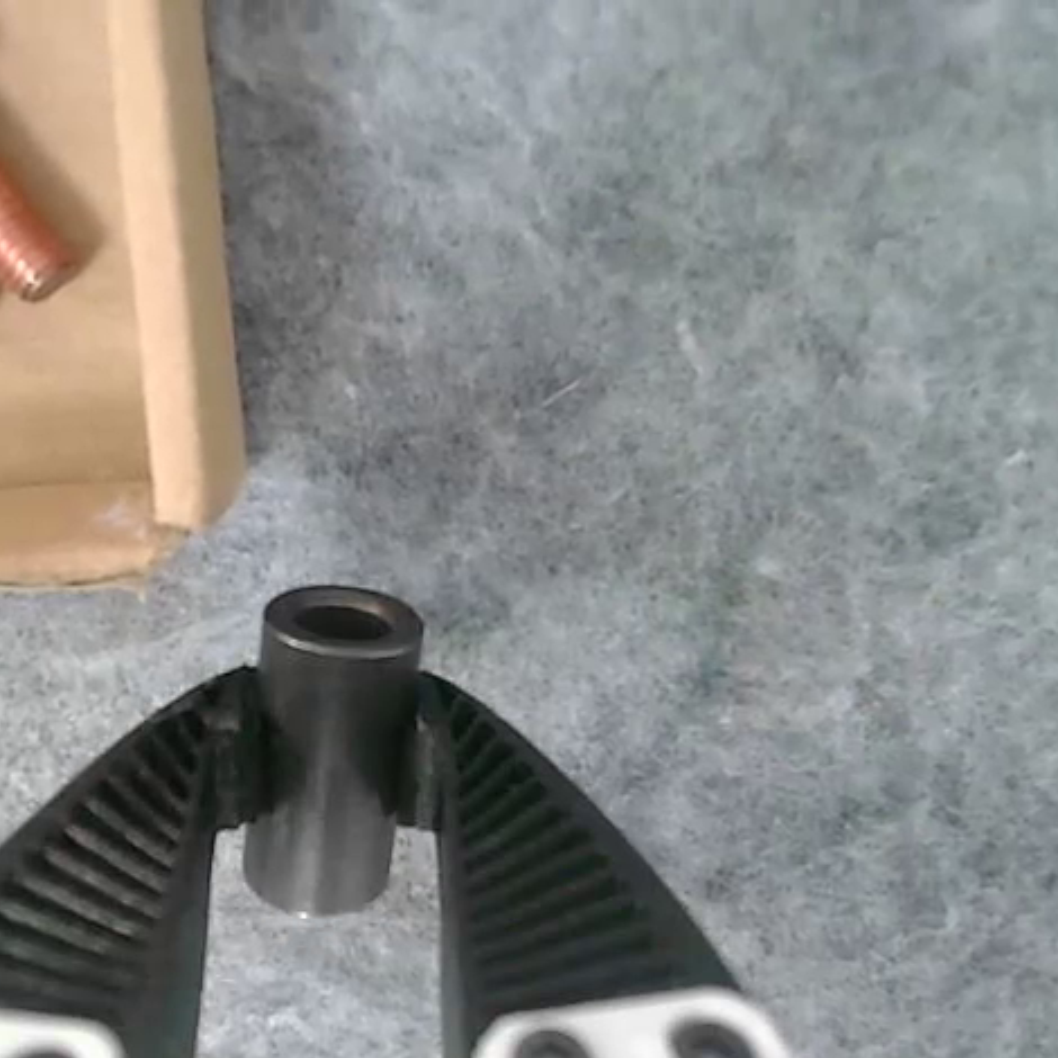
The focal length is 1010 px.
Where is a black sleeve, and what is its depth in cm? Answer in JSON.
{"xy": [334, 732], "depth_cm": 11.6}
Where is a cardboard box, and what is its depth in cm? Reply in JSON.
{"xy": [176, 271], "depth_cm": 10.9}
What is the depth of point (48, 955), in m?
0.08
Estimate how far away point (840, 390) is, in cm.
14.2
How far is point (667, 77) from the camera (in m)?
0.14
